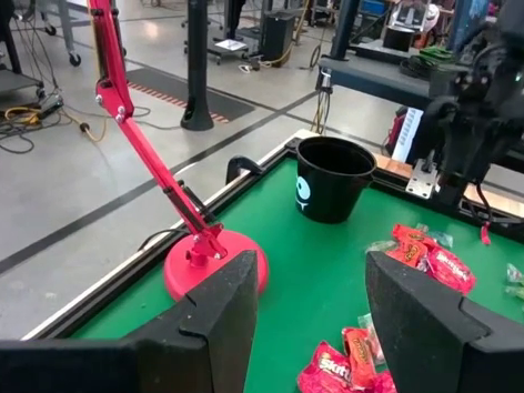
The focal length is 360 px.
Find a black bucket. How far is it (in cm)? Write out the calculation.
Location: (335, 162)
Opposite edges: (334, 223), (337, 138)
Apparent size = sqrt((337 - 334)^2 + (223 - 138)^2) = 85 px
True size ≈ 16.9 cm
Depth = focal length * true size / apparent size = 360 * 16.9 / 85 = 71.6 cm
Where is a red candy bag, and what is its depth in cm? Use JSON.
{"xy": [449, 271], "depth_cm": 58.3}
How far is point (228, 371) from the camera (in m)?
0.069
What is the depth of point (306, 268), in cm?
56.7
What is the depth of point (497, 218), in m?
0.733
